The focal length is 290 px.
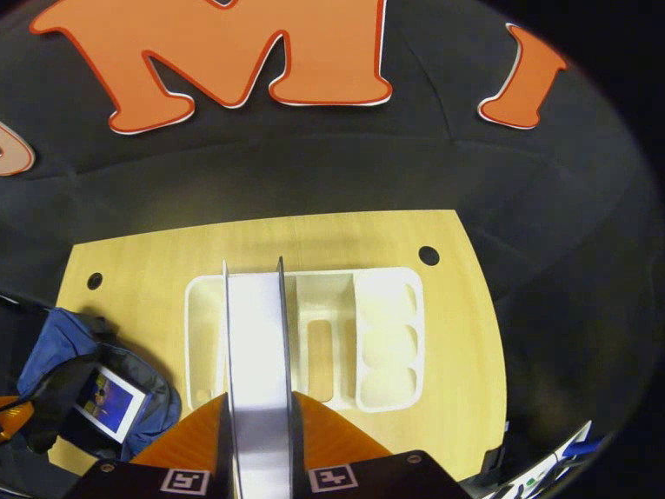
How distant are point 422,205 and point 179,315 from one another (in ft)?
2.003

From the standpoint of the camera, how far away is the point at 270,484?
10.4 cm

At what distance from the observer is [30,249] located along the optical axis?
0.436 m

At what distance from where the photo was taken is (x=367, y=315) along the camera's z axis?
0.372 metres

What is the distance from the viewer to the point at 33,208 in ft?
1.081

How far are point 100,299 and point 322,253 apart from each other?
0.557m

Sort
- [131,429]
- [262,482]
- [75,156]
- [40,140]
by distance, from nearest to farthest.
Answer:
1. [262,482]
2. [40,140]
3. [75,156]
4. [131,429]

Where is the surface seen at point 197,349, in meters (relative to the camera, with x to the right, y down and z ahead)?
(-0.202, 0.176, 0.369)

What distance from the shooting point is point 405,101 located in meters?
0.311

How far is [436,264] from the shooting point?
0.612m

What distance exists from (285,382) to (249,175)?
0.389 meters

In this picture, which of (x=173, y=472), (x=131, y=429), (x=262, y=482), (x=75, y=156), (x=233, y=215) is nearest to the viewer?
(x=173, y=472)

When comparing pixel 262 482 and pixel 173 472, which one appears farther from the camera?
pixel 262 482

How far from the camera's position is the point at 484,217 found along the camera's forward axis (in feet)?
2.285

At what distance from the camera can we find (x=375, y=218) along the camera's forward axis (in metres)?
0.654

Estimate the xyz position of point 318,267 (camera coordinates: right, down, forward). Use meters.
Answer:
(-0.028, 0.042, 0.580)

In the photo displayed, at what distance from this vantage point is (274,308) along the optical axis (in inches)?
6.51

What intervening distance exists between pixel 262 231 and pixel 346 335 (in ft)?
1.039

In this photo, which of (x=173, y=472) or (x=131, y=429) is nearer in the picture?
(x=173, y=472)

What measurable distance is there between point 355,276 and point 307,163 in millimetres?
210

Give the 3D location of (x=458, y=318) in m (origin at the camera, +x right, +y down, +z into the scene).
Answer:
(0.284, 0.154, 0.547)

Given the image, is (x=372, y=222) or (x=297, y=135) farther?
(x=372, y=222)

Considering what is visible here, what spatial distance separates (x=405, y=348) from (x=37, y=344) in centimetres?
72.0
